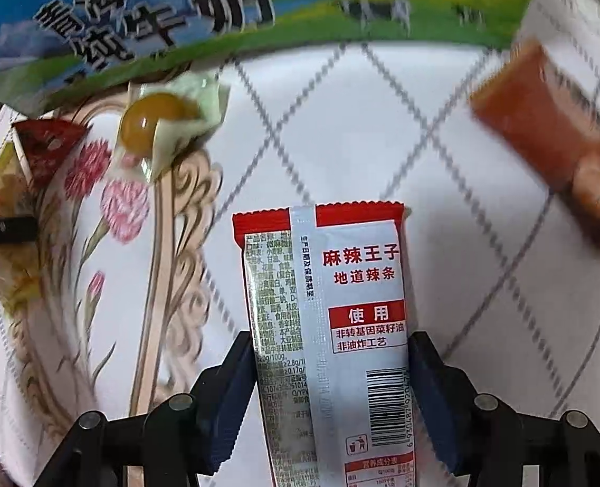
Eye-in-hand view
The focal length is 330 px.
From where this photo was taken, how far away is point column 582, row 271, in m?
Roughly 0.105 m from the viewpoint.

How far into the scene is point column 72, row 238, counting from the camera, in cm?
Around 19.9 cm.

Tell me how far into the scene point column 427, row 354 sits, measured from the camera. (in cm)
Depth: 10.0 cm.

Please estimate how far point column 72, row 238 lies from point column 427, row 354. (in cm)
It's about 23.9 cm.

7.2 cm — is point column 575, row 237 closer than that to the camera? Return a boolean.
false

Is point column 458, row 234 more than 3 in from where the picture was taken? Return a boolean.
true

